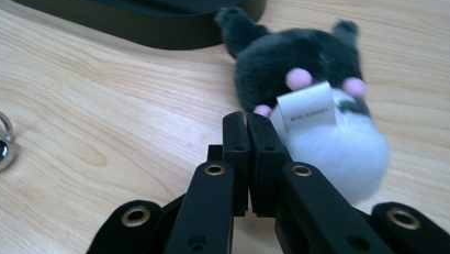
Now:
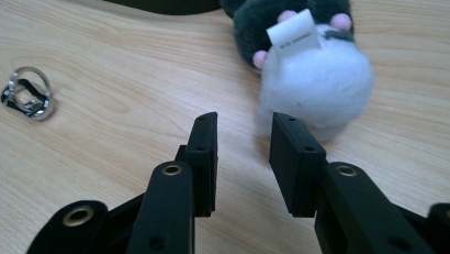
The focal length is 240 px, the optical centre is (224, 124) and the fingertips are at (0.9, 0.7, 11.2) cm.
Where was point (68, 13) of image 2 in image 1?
[43, 38]
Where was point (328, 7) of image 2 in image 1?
[341, 67]
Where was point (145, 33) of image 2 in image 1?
[131, 68]
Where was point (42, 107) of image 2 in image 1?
[0, 155]
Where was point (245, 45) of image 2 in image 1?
[245, 94]
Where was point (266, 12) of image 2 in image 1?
[273, 64]
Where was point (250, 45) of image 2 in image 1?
[252, 96]
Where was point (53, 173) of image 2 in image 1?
[3, 246]
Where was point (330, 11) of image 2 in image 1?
[344, 73]
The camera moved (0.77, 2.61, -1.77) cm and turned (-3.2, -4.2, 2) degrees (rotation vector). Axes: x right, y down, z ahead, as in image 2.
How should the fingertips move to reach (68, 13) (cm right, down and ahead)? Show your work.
In image 1: (43, 38)
Lens distortion: small
With the camera's turn undone = (43, 38) rotated by (3.2, 4.2, -2) degrees = (63, 33)
Disparity in y = 33 - 13 = 20 px
Pixels from centre = 33 - 124 = -91 px
Depth = (focal length * move down - pixels from centre * move ahead) / disparity = (240 * 2.61 - (-91) * (-1.77)) / 20 = (626.4 - 161.07) / 20 = 465.33 / 20 = 23.3 cm
Right of the camera: about -15.4 cm
Down from the camera: about -10.8 cm
From the fingertips = (right, down, depth) - fingertips = (-15.4, -10.8, 23.3) - (0.9, 0.7, 11.2) = (-16.3, -11.5, 12.1) cm
Between the fingers? no
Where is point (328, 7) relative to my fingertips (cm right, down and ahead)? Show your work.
In image 1: (341, 67)
Lens distortion: small
With the camera's turn undone = (341, 67) rotated by (3.2, 4.2, -2) degrees = (363, 45)
Disparity in y = 45 - 7 = 38 px
Pixels from centre = 45 - 124 = -79 px
Depth = (focal length * move down - pixels from centre * move ahead) / disparity = (240 * 2.61 - (-79) * (-1.77)) / 38 = (626.4 - 139.83) / 38 = 486.57 / 38 = 12.8 cm
Right of the camera = (x - centre x) * depth / focal length = (328 - 224) * 12.8 / 240 = 5.5 cm
Down from the camera = (y - centre y) * depth / focal length = (7 - 124) * 12.8 / 240 = -6.2 cm
From the fingertips = (right, down, depth) - fingertips = (5.5, -6.2, 12.8) - (0.9, 0.7, 11.2) = (4.6, -6.9, 1.6) cm
Between the fingers? no
